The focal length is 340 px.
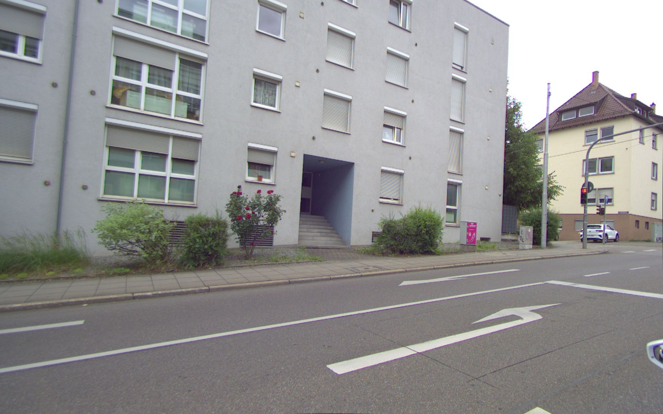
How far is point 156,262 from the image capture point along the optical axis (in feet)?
29.3

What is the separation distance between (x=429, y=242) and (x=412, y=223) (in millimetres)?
1327

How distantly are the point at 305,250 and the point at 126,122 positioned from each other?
703 centimetres

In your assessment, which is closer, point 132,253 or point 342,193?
point 132,253

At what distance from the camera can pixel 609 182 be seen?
32.1 metres

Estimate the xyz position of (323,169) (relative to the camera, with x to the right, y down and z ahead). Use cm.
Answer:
(-54, -193, 1721)

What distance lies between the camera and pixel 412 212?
13.7m

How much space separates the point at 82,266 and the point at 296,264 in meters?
5.42

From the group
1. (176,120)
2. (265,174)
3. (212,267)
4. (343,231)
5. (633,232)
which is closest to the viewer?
(212,267)

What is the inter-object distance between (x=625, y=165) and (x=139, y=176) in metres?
38.8

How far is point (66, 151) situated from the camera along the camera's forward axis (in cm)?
986

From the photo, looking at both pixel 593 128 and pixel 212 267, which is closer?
pixel 212 267

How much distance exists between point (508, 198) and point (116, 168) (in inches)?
851

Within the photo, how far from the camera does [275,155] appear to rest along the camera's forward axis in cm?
1310

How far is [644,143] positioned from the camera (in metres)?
33.3

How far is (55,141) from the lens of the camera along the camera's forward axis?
32.0ft

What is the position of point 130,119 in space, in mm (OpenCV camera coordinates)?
(-6390, -2723, 10661)

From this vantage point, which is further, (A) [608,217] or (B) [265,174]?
(A) [608,217]

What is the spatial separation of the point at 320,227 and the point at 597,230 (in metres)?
26.4

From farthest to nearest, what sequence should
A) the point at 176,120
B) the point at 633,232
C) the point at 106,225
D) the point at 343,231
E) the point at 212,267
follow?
the point at 633,232
the point at 343,231
the point at 176,120
the point at 212,267
the point at 106,225

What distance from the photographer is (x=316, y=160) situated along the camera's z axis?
1552 cm

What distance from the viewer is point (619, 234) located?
102ft

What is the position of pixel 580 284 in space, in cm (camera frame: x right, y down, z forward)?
(562, 164, 774)
